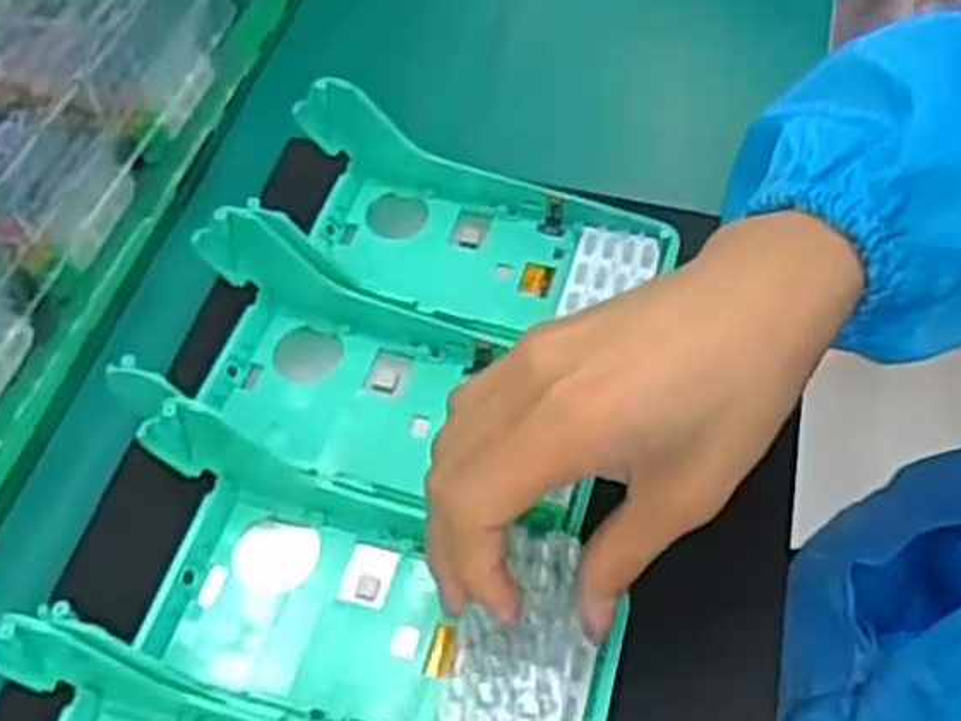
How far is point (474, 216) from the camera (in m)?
0.423
